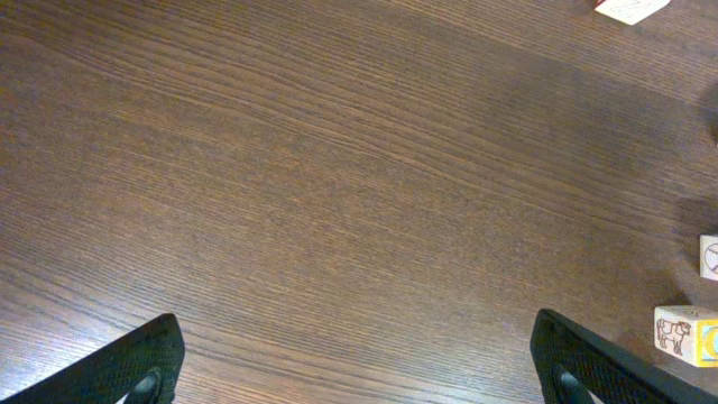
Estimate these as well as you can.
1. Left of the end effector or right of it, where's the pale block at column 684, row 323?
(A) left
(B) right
(B)
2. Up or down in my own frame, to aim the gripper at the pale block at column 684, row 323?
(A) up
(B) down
(B)
